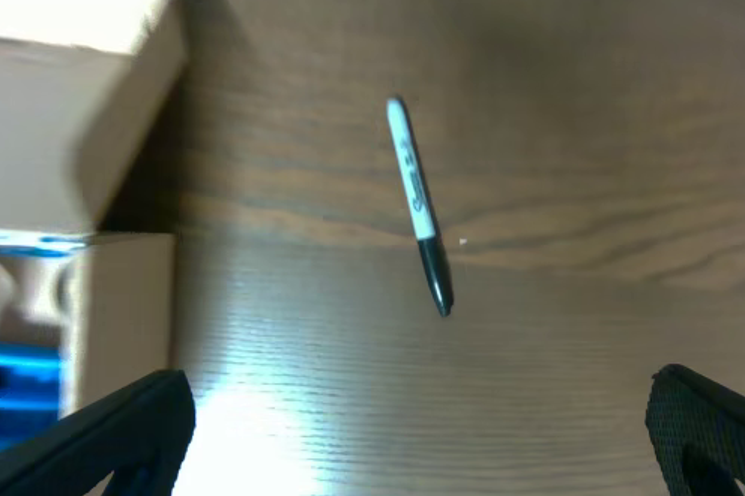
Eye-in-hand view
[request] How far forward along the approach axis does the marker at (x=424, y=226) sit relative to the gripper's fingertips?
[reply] ~20.8 centimetres
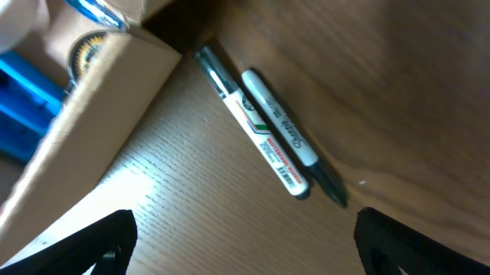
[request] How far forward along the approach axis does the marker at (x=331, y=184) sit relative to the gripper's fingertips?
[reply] ~9.3 centimetres
